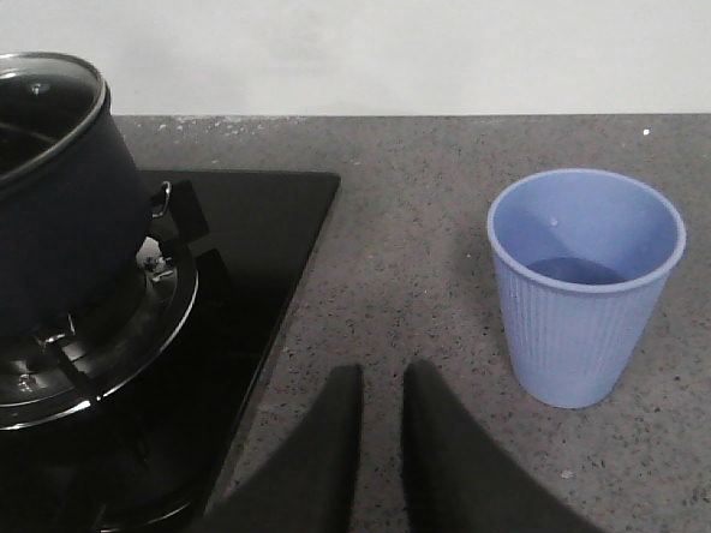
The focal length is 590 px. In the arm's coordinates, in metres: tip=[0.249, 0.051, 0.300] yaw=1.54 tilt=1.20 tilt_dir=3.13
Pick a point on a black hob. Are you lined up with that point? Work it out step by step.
Black hob: pixel (121, 475)
Where the gripper would land, going straight down: (395, 407)
Offset right in the image ≈ -0.033 m
Offset up in the image ≈ -0.028 m
Image right, in the arm's axes = (cos(yaw), sin(yaw)) = (cos(1.54), sin(1.54)) = (0.031, 1.000)
Image up, in the arm's axes = (-sin(yaw), cos(yaw)) = (-1.000, 0.031)
Move = offset right · image right + offset up · image up = -0.033 · (0.031, 1.000) + (-0.028) · (-1.000, 0.031) = (0.027, -0.034) m
Goal = tip + move = (0.249, 0.051) + (0.027, -0.034) = (0.276, 0.017) m
Length of the move = √(0.027² + (-0.034)²) = 0.043 m
Lined up (within 0.02 m)? 0.043 ≥ 0.02, so no
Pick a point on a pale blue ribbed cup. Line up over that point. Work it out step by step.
Pale blue ribbed cup: pixel (589, 241)
Where the gripper would land, going straight down: (395, 407)
Offset right in the image ≈ 0.092 m
Offset up in the image ≈ 0.154 m
Image right, in the arm's axes = (cos(yaw), sin(yaw)) = (cos(1.54), sin(1.54)) = (0.031, 1.000)
Image up, in the arm's axes = (-sin(yaw), cos(yaw)) = (-1.000, 0.031)
Move = offset right · image right + offset up · image up = 0.092 · (0.031, 1.000) + 0.154 · (-1.000, 0.031) = (-0.151, 0.097) m
Goal = tip + move = (0.249, 0.051) + (-0.151, 0.097) = (0.098, 0.148) m
Length of the move = √((-0.151)² + 0.097²) = 0.179 m
Lined up to begin with (within 0.02 m)? 0.179 ≥ 0.02, so no
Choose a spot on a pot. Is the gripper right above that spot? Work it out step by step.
Pot: pixel (76, 210)
Where the gripper would land, going straight down: (395, 407)
Offset right in the image ≈ -0.159 m
Offset up in the image ≈ 0.167 m
Image right, in the arm's axes = (cos(yaw), sin(yaw)) = (cos(1.54), sin(1.54)) = (0.031, 1.000)
Image up, in the arm's axes = (-sin(yaw), cos(yaw)) = (-1.000, 0.031)
Move = offset right · image right + offset up · image up = -0.159 · (0.031, 1.000) + 0.167 · (-1.000, 0.031) = (-0.172, -0.154) m
Goal = tip + move = (0.249, 0.051) + (-0.172, -0.154) = (0.077, -0.103) m
Length of the move = √((-0.172)² + (-0.154)²) = 0.231 m
Lined up (within 0.02 m)? 0.231 ≥ 0.02, so no
